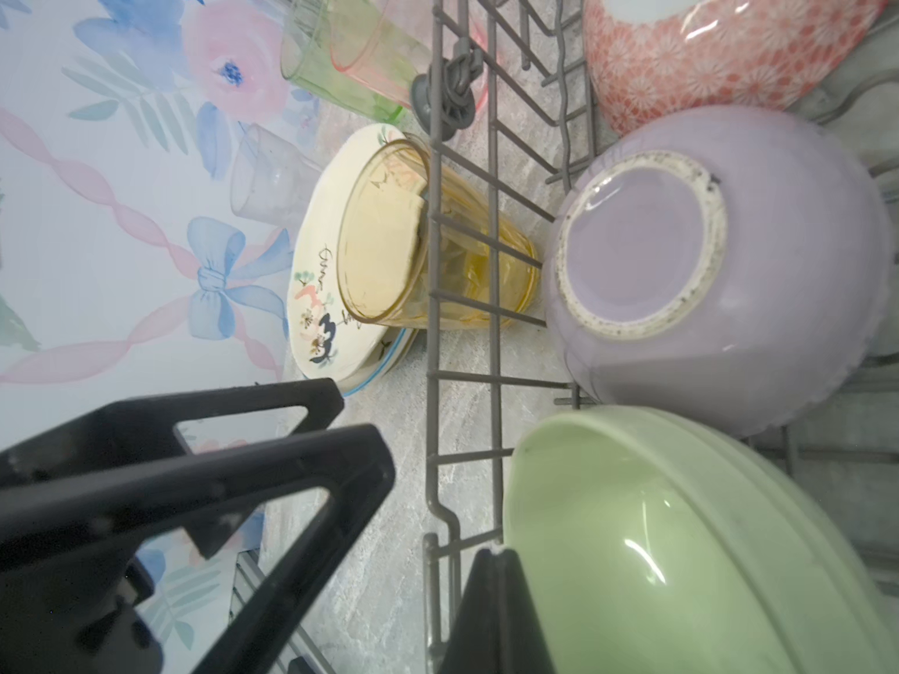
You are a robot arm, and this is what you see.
### Horizontally in the image, is the pink bowl near (674, 54) on the left or the right of the cream floral plate near (333, 342)?
[a] left
[b] right
[b] right

### To get the cream floral plate near (333, 342) to the pink bowl near (674, 54), which way does it have to go in the frame: down or up?
[a] down
[b] up
[b] up

### Look at the pink bowl near (674, 54). Is the cream floral plate near (333, 342) closer to the camera than that, or farther?
[a] closer
[b] farther
[b] farther

